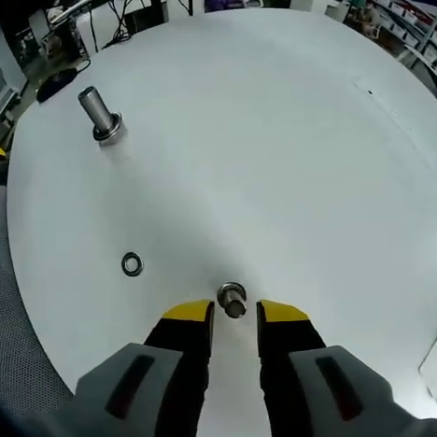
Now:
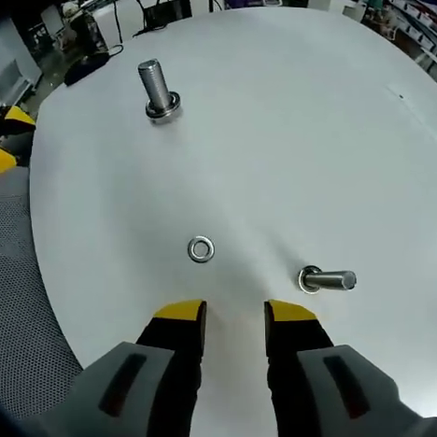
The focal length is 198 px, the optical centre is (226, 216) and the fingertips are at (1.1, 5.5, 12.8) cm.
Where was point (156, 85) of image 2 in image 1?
[97, 109]
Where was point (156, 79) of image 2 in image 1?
[96, 104]
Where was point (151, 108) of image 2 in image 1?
[97, 130]
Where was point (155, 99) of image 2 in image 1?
[98, 122]
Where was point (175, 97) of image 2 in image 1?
[116, 118]
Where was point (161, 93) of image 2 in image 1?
[103, 116]
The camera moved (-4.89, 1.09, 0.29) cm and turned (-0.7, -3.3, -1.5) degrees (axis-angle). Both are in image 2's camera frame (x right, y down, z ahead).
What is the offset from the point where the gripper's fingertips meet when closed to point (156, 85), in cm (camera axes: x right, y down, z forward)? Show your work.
Match in image 1: (97, 109)
Lens distortion: too large to triangulate
Depth by eye: about 13.9 cm
Right of the camera: about -6.2 cm
Down from the camera: about -11.6 cm
Offset = (right, down, depth) - fingertips = (-6.2, -11.6, 13.9) - (1.1, 5.5, 12.8) = (-7.3, -17.1, 1.1) cm
Would closing now pinch that exact spot? no
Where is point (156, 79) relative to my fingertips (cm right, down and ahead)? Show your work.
Match in image 1: (96, 104)
Lens distortion: too large to triangulate
Depth by eye: about 13.3 cm
Right of the camera: about -6.1 cm
Down from the camera: about -11.8 cm
Offset = (right, down, depth) - fingertips = (-6.1, -11.8, 13.3) - (1.1, 5.5, 12.8) = (-7.2, -17.3, 0.5) cm
Would closing now pinch that exact spot? no
